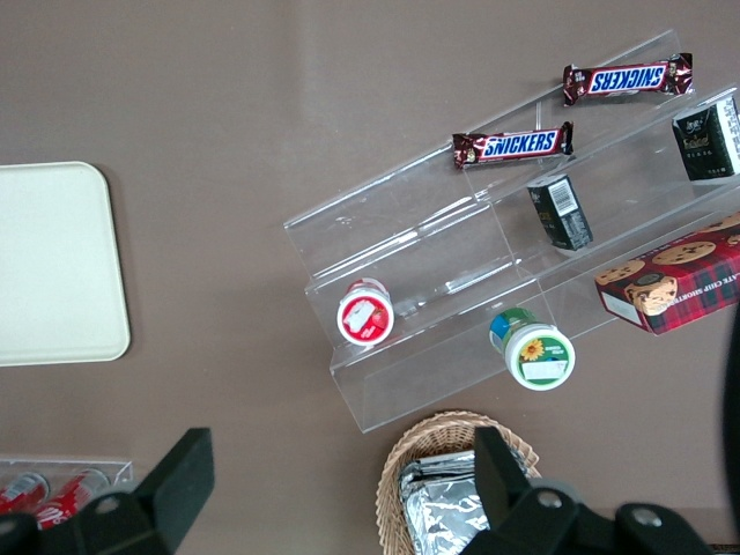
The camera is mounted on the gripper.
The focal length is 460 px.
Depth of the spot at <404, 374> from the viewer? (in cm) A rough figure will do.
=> approx. 55 cm
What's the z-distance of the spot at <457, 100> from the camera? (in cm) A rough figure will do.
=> approx. 55 cm
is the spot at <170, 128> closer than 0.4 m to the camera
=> no
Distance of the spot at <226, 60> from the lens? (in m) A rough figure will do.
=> approx. 0.54 m
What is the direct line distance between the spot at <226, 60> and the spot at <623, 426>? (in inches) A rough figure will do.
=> approx. 27 in
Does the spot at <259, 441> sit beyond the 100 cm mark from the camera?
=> no
